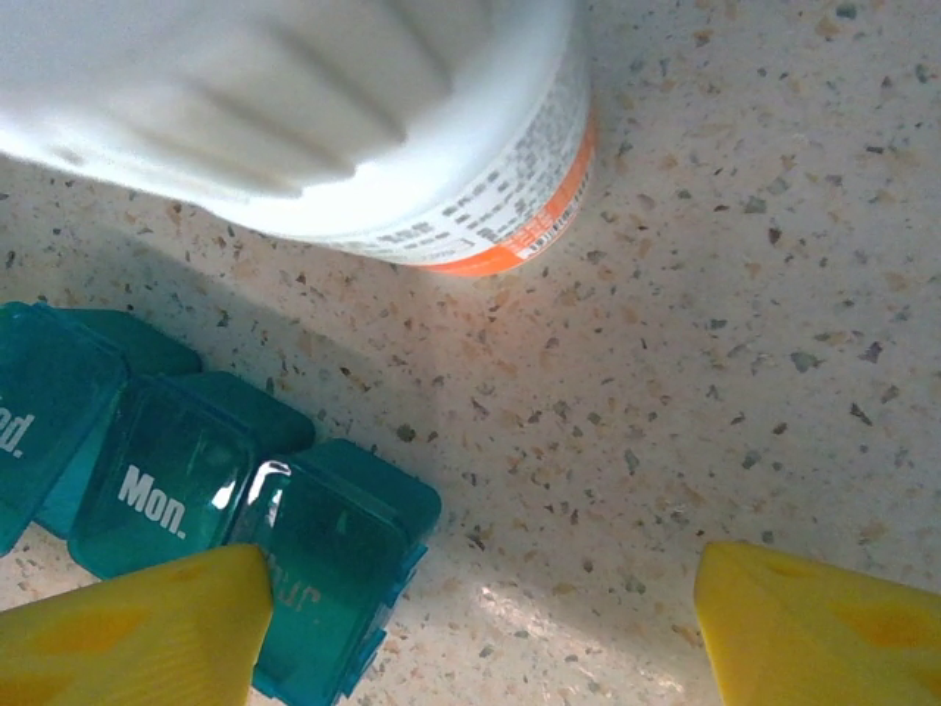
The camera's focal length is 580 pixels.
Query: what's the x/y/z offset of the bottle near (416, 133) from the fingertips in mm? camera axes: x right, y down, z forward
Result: (-5, -50, -54)
